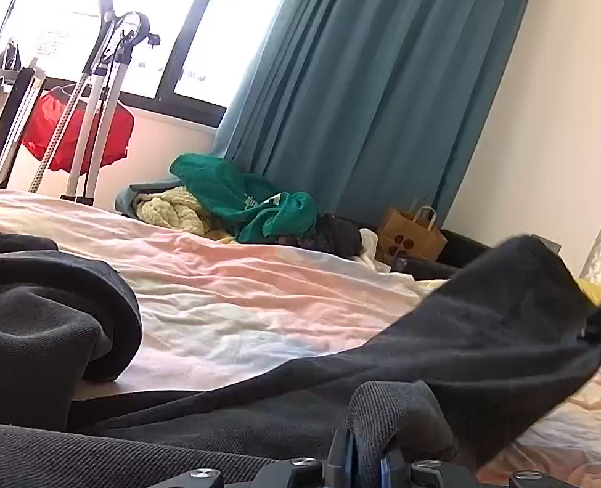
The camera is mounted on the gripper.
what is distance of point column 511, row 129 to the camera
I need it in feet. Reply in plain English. The camera is separated from point column 511, row 129 by 7.3 feet.
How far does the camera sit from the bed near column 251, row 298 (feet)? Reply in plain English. The depth of the bed near column 251, row 298 is 2.0 feet.
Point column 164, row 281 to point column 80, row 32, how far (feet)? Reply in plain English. The distance of point column 164, row 281 from point column 80, row 32 is about 5.8 feet.
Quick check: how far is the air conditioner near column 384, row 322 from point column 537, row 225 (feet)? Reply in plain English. No air conditioner in view, so I can't say.
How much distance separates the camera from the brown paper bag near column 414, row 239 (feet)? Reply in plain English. The brown paper bag near column 414, row 239 sits 6.8 feet from the camera.
